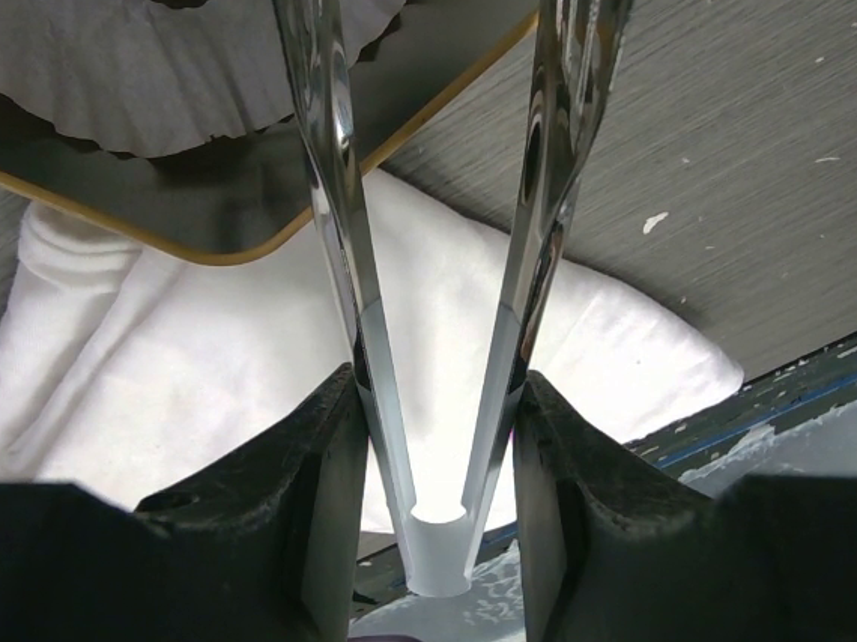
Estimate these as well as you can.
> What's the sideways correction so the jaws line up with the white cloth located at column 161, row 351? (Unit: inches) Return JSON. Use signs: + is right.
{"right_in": -2.8}
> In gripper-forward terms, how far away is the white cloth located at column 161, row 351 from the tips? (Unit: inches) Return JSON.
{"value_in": 0.6}
